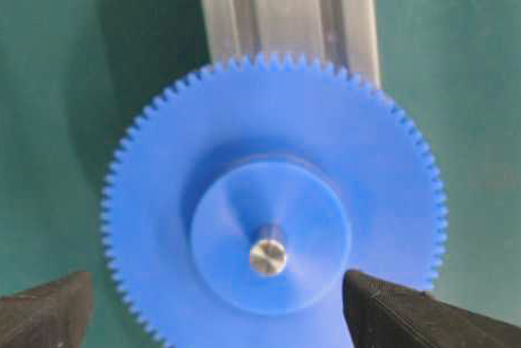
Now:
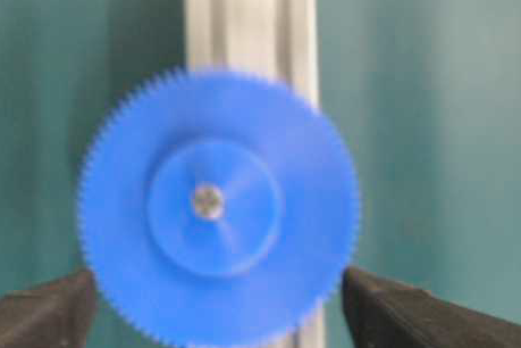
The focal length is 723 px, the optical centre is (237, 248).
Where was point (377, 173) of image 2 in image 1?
[451, 124]
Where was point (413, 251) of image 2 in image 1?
[496, 212]
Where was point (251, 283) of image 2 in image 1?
[322, 314]
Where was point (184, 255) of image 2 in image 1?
[243, 300]
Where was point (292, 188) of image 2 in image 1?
[362, 204]
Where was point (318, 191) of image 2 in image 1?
[394, 204]
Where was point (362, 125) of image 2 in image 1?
[430, 65]
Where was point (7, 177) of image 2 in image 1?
[9, 171]
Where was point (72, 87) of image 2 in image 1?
[62, 50]
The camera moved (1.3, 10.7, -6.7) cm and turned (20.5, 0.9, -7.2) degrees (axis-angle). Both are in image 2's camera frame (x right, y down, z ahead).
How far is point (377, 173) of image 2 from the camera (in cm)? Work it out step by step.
In image 1: (451, 124)
Lens distortion: small
Without the rotation = (451, 124) rotated by (-20.5, -0.9, 7.2) degrees = (438, 412)
Parallax in y = 412 - 173 = 239 px
Pixels from centre = 412 - 248 = 164 px
Depth = (focal length × move down - pixels from centre × move ahead) / parallax = (723 × 10.7 - 164 × (-6.7)) / 239 = (7736.1 - (-1098.8)) / 239 = 8834.9 / 239 = 37.0 cm
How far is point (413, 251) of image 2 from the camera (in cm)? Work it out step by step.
In image 1: (496, 212)
Lens distortion: small
Without the rotation = (496, 212) rotated by (-20.5, -0.9, 7.2) degrees = (483, 512)
Parallax in y = 512 - 251 = 261 px
Pixels from centre = 512 - 248 = 264 px
Depth = (focal length × move down - pixels from centre × move ahead) / parallax = (723 × 10.7 - 264 × (-6.7)) / 261 = (7736.1 - (-1768.8)) / 261 = 9504.9 / 261 = 36.4 cm
